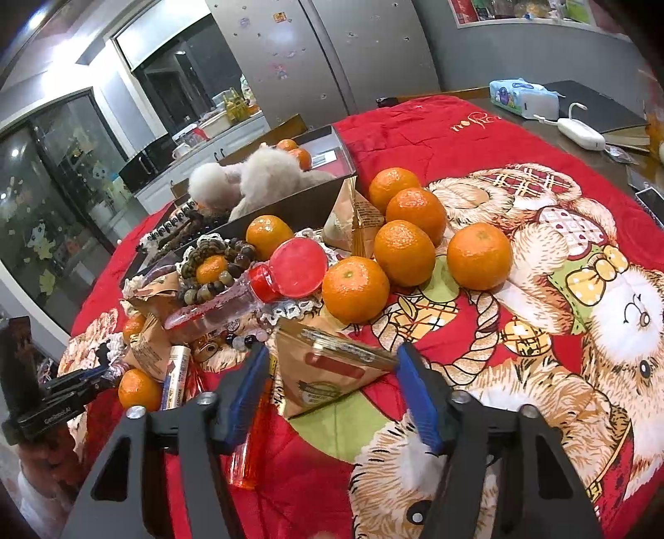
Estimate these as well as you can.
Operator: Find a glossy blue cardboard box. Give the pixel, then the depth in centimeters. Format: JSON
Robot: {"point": null, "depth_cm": null}
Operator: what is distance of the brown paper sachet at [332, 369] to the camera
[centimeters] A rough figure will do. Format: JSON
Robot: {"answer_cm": 10}
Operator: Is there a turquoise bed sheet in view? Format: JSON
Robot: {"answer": false}
